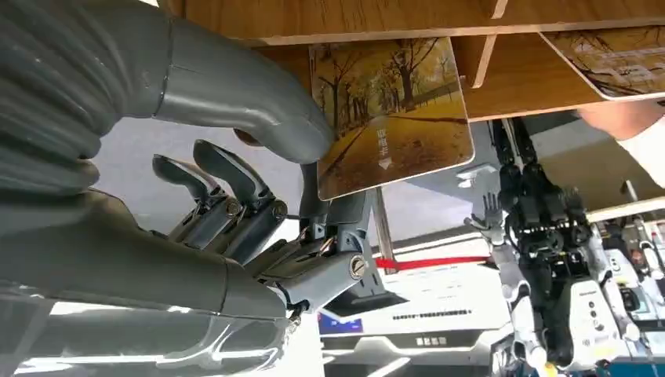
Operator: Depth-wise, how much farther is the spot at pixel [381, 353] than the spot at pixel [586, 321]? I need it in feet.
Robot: Taking the spot at pixel [586, 321] as the reference, the spot at pixel [381, 353] is farther away by 20.6 ft.
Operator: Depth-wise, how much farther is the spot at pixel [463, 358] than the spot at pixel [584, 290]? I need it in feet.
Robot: Taking the spot at pixel [584, 290] as the reference, the spot at pixel [463, 358] is farther away by 17.3 ft.
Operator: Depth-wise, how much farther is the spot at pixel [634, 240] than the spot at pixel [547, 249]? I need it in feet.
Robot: Taking the spot at pixel [547, 249] as the reference, the spot at pixel [634, 240] is farther away by 6.2 ft.
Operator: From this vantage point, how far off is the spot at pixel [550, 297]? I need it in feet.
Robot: The distance from the camera to the spot at pixel [550, 297] is 5.3 ft.
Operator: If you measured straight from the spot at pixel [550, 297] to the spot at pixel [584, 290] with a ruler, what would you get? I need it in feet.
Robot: distance from the spot at pixel [550, 297] to the spot at pixel [584, 290] is roughly 0.5 ft
